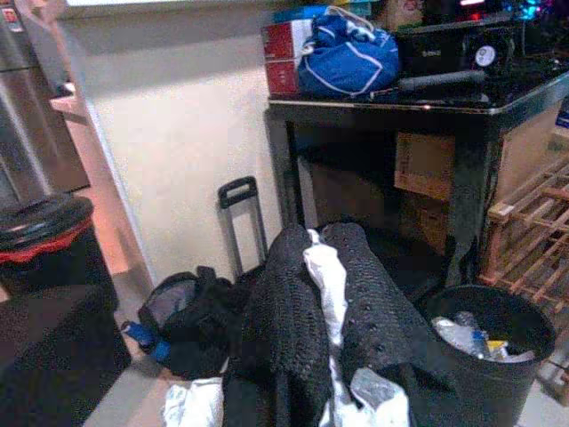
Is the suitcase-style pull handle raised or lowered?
raised
how far is the open black rubbish bin at x=484, y=342 from the blue bag at x=347, y=52 in real life
In inches, please.
30.6
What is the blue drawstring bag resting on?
It is on top of a black table.
hey which is further back, the dark backpack at x=191, y=320 or the cream wall at x=179, y=141
cream wall
Distance, the cream wall at x=179, y=141 to the spot at x=183, y=57, in inches?
9.3
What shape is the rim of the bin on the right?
round
So how far away from us is the blue bag at x=347, y=52 in this picture, in inches?
36.9
